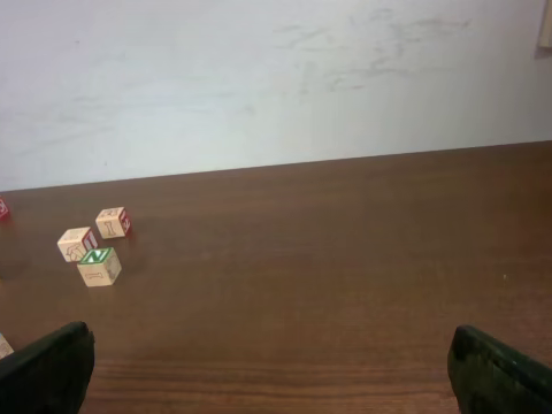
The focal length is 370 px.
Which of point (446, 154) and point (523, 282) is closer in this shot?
point (523, 282)

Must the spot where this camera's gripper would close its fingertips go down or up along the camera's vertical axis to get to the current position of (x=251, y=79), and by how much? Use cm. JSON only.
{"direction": "up", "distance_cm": 22.8}

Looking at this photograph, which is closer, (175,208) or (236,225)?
(236,225)

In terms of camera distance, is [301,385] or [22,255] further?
[22,255]

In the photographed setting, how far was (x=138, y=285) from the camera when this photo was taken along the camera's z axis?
1.300 ft

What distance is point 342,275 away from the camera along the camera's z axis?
1.225 ft

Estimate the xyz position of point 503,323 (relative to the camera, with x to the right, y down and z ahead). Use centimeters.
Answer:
(18.2, 9.4, 30.1)

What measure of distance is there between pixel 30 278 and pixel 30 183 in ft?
1.055

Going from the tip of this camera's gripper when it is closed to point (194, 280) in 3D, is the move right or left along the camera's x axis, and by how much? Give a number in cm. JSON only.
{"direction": "left", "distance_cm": 8.4}

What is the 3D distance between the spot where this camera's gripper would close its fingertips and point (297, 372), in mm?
210

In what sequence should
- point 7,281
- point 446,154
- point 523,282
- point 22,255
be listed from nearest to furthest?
point 523,282
point 7,281
point 22,255
point 446,154

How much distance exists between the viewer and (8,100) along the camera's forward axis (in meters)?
0.600

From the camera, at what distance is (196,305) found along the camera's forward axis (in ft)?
1.179

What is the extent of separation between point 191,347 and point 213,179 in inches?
13.34

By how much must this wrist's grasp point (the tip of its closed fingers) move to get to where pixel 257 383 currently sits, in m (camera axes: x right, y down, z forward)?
(-0.012, 0.098, 0.184)

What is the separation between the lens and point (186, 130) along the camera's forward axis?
61.1 cm

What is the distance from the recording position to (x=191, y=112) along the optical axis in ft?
1.954

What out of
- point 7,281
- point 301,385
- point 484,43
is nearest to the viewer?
point 301,385

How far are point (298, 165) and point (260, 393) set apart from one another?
40.9 centimetres

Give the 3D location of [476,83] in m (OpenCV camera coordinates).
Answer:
(0.297, -0.183, 0.554)

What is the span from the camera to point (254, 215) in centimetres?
49.4

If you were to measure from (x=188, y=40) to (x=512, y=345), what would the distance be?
1.749ft

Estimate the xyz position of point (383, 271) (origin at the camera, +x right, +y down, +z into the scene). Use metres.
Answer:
(0.106, 0.064, 0.370)

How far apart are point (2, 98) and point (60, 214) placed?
8.82 inches

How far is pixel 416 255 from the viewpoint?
15.17 inches

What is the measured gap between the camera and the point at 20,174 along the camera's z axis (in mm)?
665

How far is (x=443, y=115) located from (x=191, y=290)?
18.06 inches
